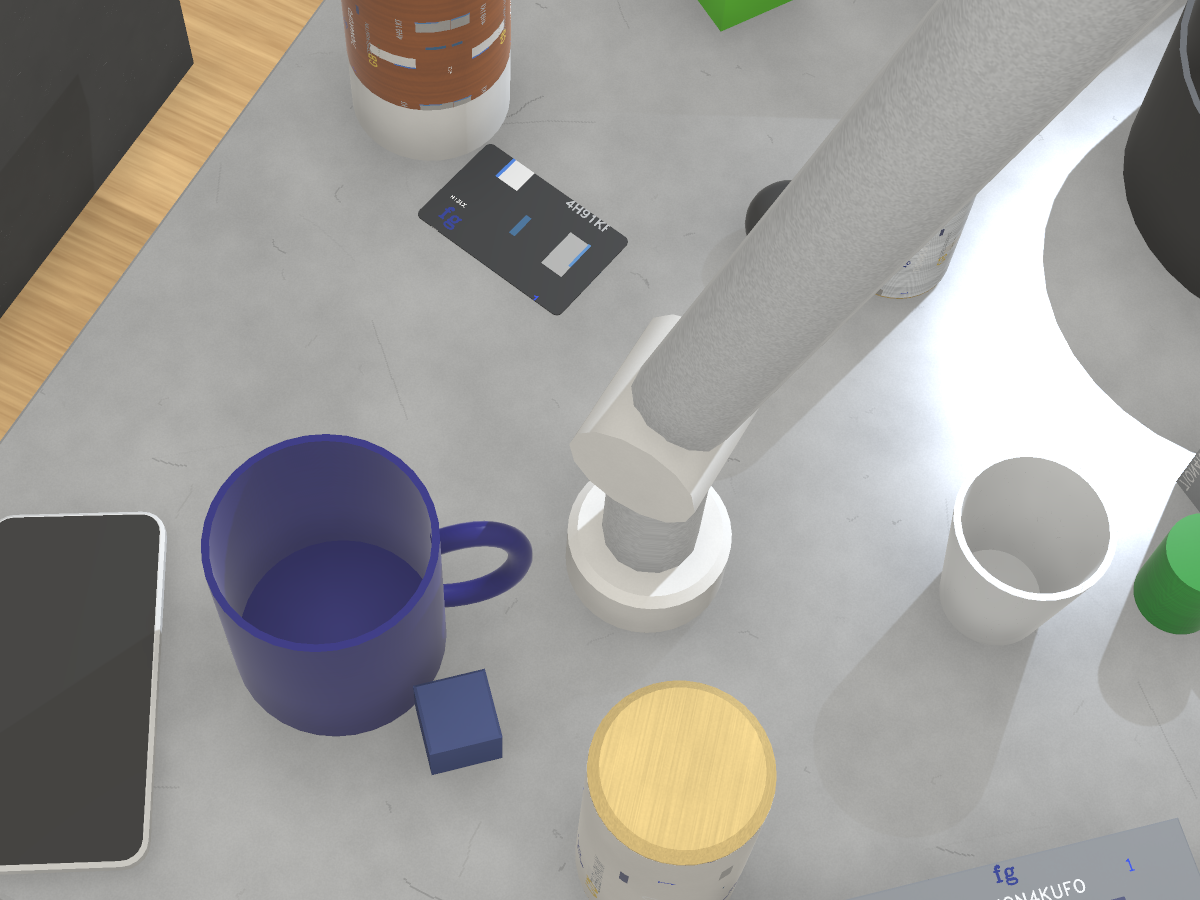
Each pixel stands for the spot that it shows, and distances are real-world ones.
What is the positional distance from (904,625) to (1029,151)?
259 millimetres

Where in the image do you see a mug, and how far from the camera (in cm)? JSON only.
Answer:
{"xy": [339, 578], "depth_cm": 82.0}

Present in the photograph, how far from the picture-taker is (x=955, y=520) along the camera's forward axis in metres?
0.766

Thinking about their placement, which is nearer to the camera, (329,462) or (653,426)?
(653,426)

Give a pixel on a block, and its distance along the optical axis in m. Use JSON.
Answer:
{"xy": [458, 721], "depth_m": 0.768}

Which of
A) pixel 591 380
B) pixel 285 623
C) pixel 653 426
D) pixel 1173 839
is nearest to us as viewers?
pixel 653 426

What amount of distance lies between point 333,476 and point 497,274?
165 mm

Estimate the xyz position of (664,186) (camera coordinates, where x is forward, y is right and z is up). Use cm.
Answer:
(92.0, 3.1, 12.5)

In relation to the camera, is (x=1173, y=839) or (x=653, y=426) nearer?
(x=653, y=426)

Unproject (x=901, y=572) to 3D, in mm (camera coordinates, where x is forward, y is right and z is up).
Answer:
(838, 130, -53)

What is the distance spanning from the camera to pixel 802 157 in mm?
931

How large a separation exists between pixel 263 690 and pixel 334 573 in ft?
0.234

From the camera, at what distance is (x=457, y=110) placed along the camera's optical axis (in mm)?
890

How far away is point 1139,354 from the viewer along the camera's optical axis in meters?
0.891

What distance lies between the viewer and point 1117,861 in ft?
2.442

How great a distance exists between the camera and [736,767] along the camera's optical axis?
0.669 metres

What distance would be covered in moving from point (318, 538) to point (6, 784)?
0.522 ft

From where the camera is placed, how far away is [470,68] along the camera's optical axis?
0.867 meters

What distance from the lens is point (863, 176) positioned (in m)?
0.503
